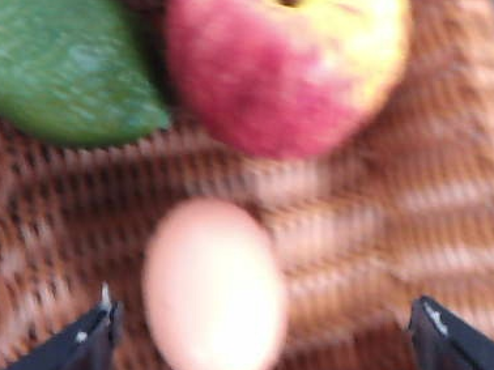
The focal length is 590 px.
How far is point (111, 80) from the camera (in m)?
0.173
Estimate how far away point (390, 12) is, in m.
0.160
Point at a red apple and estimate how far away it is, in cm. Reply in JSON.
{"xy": [288, 17], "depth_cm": 15.2}
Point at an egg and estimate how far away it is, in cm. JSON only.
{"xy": [212, 285], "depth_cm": 17.6}
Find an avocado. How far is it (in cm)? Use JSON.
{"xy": [3, 21], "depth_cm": 16.0}
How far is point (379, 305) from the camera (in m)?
0.220
